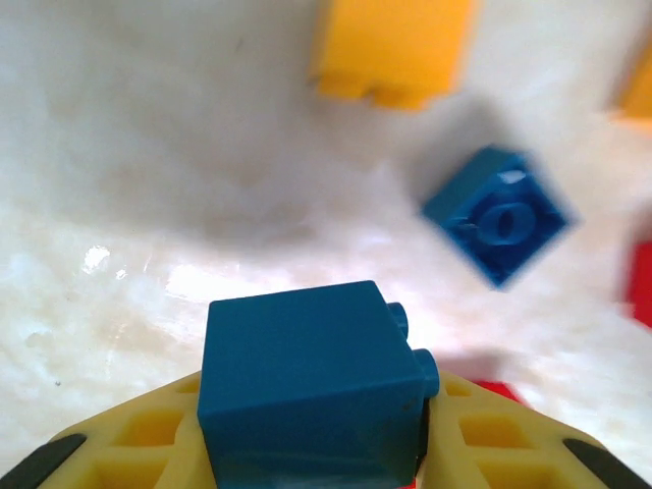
Q: Range to the point at (427, 334) in inches? No need to be exact.
A: 6 in
Q: Range to the point at (123, 223) in inches? No need to be exact.
A: 5 in
Q: Range to the point at (361, 176) in inches? No need to be exact.
A: 5 in
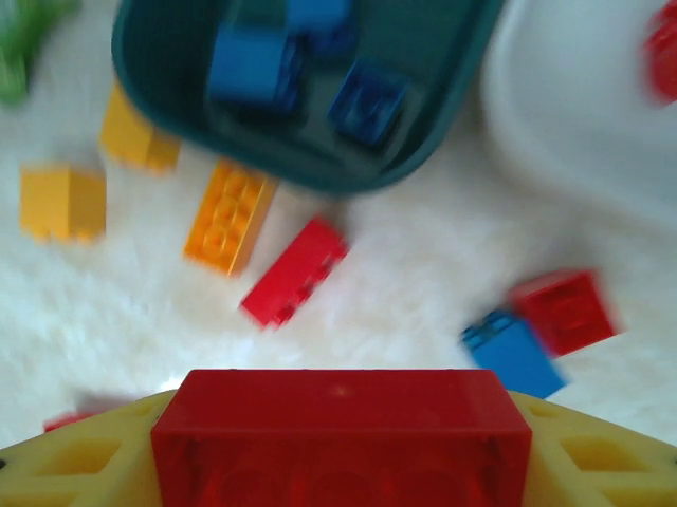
Q: Range to the point at (211, 277) in inches? No need to be exact.
A: 10 in
Q: Range to the point at (528, 261) in inches? No need to be exact.
A: 9 in
Q: Range to the point at (516, 264) in inches? No need to be exact.
A: 9 in
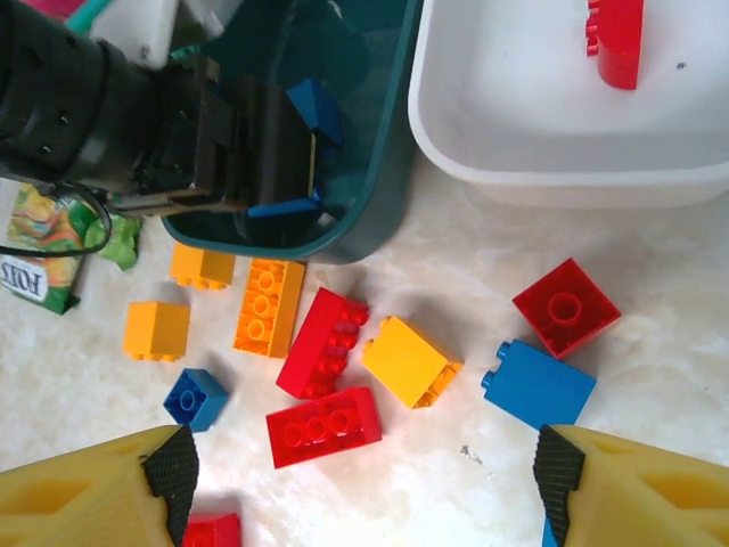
Q: Range to the point at (150, 78) in inches? No need to be exact.
A: 7 in
Q: Range to the point at (142, 209) in inches? No need to be exact.
A: 8 in
Q: Range to the point at (535, 366) in inches? No need to be exact.
A: 8 in
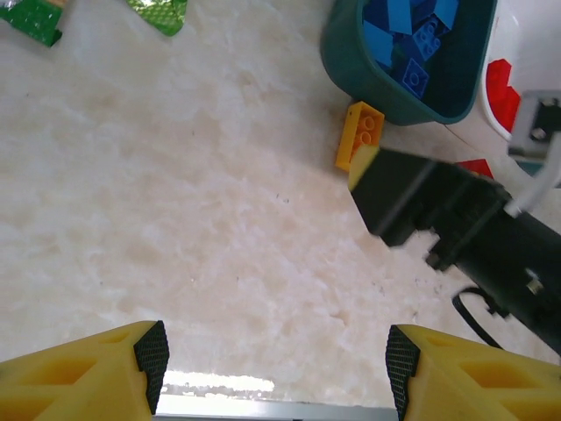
Q: Range to the point at (399, 103) in inches? No need to be exact.
A: 12 in
Q: Range to the point at (527, 343) in inches? No need to be exact.
A: 20 in
Q: Range to the point at (285, 384) in inches? No need to be exact.
A: 12 in
